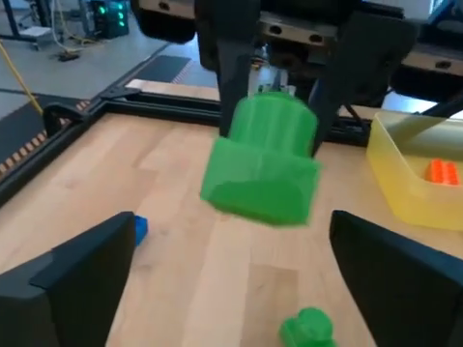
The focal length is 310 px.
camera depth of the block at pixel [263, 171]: 9 centimetres
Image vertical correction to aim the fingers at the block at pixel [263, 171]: Up
